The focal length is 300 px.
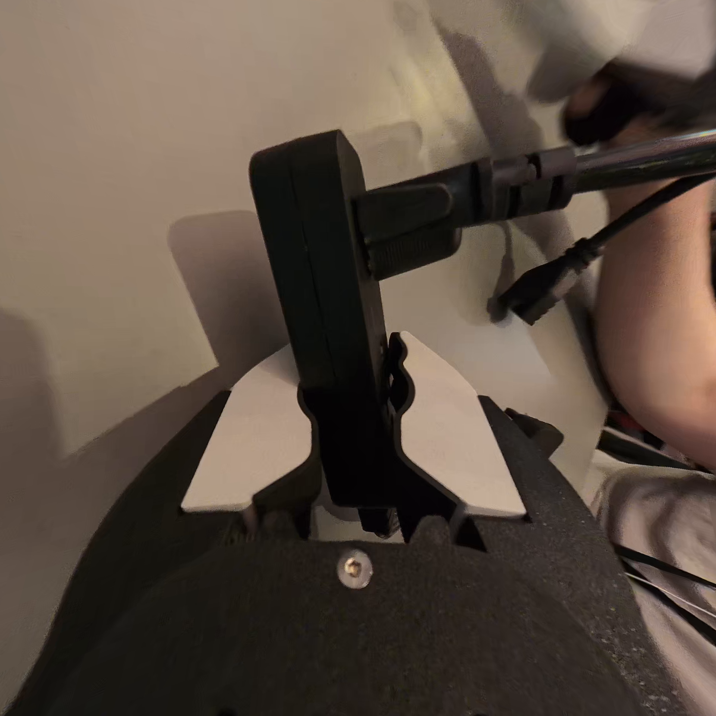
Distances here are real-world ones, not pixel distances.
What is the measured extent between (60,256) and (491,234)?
0.24m

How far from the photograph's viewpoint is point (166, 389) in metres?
0.12

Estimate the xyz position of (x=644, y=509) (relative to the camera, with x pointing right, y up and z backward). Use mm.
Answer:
(330, -175, -346)

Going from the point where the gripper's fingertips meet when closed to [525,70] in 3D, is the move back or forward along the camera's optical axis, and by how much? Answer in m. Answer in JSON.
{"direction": "forward", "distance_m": 0.095}

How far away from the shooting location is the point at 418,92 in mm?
179

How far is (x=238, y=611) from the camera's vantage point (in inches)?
1.74

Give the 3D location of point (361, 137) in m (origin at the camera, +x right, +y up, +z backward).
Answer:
(0.002, 0.116, -0.159)

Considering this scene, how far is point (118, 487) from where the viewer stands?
0.11m

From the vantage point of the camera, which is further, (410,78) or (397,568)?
(410,78)

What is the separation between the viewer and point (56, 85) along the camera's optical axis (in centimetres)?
9.5

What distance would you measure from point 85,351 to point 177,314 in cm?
3.0

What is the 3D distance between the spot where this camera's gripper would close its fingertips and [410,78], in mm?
161

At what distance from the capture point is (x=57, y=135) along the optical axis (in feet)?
0.32

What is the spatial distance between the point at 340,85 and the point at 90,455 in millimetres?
195

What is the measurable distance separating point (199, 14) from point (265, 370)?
0.14 meters

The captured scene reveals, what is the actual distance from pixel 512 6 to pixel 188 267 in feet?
1.02

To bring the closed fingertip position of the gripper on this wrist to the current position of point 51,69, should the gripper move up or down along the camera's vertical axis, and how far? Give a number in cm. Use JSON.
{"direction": "up", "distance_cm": 8.2}

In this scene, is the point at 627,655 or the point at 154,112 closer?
the point at 627,655

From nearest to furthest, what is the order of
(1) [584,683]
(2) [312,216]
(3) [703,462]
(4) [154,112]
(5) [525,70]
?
(1) [584,683] → (2) [312,216] → (4) [154,112] → (5) [525,70] → (3) [703,462]

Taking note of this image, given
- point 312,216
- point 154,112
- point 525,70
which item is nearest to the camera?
point 312,216

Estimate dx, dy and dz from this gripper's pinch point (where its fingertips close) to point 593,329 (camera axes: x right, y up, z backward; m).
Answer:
(0.257, 0.023, -0.182)

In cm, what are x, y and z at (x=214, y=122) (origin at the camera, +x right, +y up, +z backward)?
(-5.8, 9.4, -12.0)

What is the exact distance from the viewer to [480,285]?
0.715 ft

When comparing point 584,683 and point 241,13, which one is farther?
point 241,13

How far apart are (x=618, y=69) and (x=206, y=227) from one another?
185 mm

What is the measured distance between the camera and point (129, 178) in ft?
0.35

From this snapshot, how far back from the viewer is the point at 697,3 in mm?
119
